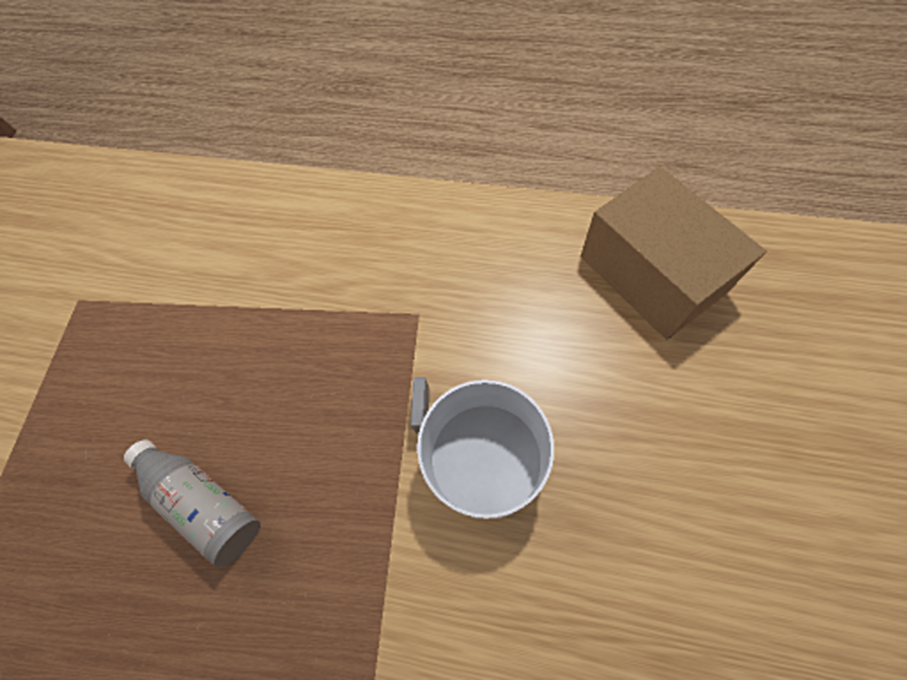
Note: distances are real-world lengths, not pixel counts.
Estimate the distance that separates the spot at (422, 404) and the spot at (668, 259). 0.300m
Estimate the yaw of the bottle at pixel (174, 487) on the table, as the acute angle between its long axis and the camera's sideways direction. 35°
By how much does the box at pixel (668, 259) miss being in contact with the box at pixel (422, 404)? 0.256m
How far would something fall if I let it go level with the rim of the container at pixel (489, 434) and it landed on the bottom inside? 0.081m
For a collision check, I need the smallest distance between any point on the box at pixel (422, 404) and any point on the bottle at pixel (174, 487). 0.183m
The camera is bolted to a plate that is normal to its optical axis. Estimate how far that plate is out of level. 23°
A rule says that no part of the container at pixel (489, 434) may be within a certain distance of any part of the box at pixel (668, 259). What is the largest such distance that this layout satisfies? 0.189m
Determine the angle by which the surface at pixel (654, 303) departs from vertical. 0°
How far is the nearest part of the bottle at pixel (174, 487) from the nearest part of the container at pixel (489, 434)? 0.182m
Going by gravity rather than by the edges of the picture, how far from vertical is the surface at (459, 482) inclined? 90°
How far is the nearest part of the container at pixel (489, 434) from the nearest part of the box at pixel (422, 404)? 0.008m
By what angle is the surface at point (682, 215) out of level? 0°
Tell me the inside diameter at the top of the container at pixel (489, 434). 0.121m
